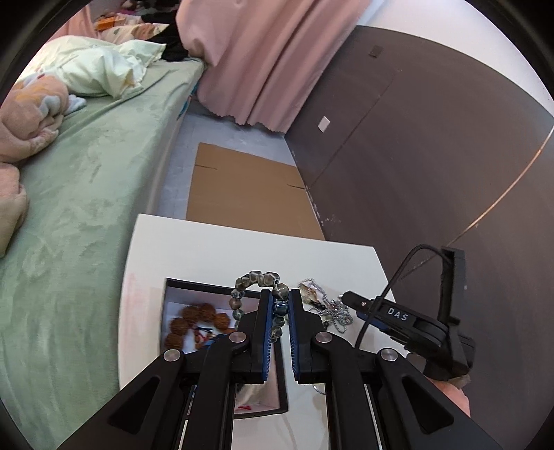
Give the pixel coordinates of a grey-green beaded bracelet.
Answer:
(258, 278)

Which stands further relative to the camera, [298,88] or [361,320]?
[298,88]

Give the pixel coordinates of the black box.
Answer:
(194,282)

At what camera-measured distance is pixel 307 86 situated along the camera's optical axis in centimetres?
119.4

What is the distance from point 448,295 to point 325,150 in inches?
45.10

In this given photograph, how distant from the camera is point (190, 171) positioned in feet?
3.059

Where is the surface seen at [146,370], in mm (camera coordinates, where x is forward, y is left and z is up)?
(54, 47, -46)

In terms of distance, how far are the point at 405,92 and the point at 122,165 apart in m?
1.032

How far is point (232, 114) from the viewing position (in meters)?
1.307

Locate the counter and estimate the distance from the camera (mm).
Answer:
(207,249), 254 mm

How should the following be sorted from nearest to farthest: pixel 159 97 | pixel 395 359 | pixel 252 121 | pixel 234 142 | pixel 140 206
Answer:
pixel 395 359, pixel 140 206, pixel 159 97, pixel 234 142, pixel 252 121

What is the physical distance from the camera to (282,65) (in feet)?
3.327

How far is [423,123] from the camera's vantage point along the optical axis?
58.9 centimetres

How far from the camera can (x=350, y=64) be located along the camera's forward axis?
36.47 inches

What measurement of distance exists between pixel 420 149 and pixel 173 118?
2.814 ft

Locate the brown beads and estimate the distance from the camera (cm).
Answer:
(191, 320), 18.1 cm

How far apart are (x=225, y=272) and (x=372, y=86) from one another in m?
1.138

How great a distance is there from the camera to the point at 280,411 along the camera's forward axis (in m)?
0.133

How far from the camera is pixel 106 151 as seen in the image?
0.256m

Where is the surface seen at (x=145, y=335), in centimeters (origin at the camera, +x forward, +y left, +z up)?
(16.3, 12.9, -9.2)

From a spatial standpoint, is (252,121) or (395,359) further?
(252,121)
